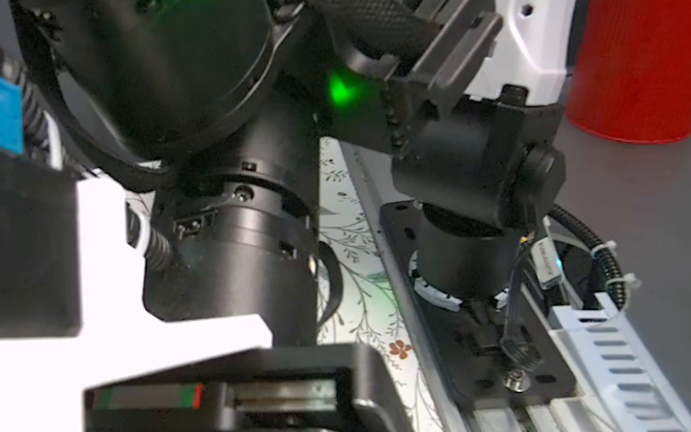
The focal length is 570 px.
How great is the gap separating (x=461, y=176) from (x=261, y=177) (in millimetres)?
203

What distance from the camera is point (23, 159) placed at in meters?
0.072

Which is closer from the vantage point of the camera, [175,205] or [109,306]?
[109,306]

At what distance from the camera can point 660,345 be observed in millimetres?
434

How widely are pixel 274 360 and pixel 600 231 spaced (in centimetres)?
44.7

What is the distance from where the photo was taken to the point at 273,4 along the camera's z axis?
0.555ft

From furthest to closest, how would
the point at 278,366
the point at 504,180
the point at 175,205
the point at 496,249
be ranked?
the point at 496,249
the point at 504,180
the point at 175,205
the point at 278,366

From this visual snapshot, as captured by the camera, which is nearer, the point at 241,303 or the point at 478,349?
the point at 241,303

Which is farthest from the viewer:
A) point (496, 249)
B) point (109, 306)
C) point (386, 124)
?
point (496, 249)

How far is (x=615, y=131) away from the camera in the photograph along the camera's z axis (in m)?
0.626

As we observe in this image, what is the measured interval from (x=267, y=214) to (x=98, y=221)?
8.3cm

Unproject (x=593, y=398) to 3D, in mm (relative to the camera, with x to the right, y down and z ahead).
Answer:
(139, 104, 398)

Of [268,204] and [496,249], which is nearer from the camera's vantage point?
[268,204]

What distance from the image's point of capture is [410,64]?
0.198 m

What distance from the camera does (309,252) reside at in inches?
6.96

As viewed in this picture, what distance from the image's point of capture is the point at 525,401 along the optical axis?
0.383 m

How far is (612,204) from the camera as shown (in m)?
0.553

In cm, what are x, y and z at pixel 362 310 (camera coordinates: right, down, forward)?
(0.8, 6.5, 44.2)

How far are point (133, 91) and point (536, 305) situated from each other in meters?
0.357

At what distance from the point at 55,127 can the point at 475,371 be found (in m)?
0.337

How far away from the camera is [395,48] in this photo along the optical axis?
19.3 cm

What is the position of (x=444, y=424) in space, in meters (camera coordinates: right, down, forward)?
(0.054, 0.119, 0.374)

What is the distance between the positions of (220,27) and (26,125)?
62 millimetres
